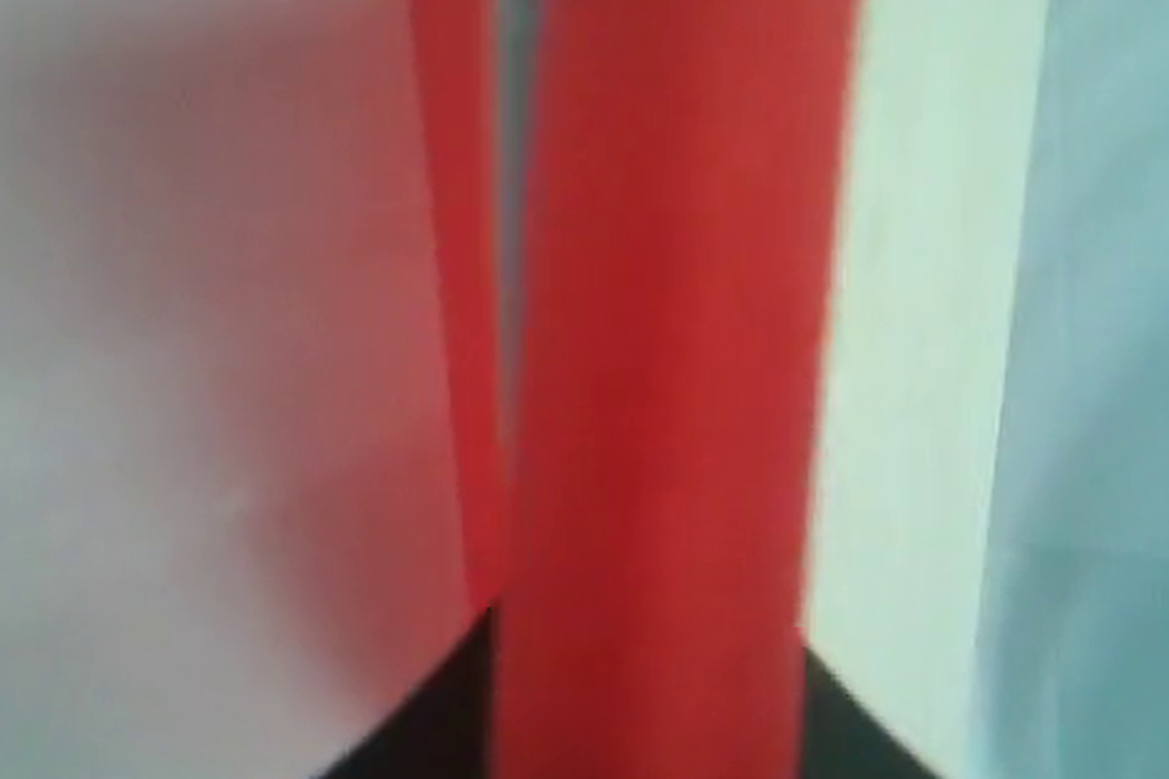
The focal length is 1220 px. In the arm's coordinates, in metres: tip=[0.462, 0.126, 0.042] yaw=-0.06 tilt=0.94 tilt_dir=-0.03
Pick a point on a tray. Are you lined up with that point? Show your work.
Tray: at (88, 309)
Spot straight below the gripper: (240, 536)
Offset right in the image ≈ -0.016 m
Offset up in the image ≈ 0.032 m
Image right, in the arm's axes = (cos(yaw), sin(yaw)) = (cos(-0.06), sin(-0.06)) = (0.998, -0.060)
Image up, in the arm's axes = (-sin(yaw), cos(yaw)) = (0.060, 0.998)
Move = offset right * image right + offset up * image up = -0.016 * (0.998, -0.060) + 0.032 * (0.060, 0.998) = (-0.014, 0.033) m
New position = tip + move = (0.462, 0.126) + (-0.014, 0.033) = (0.448, 0.159) m
Length of the move = sqrt((-0.014)^2 + 0.033^2) = 0.036 m
Lined up (within 0.02 m)? 0.036 >= 0.02, so no
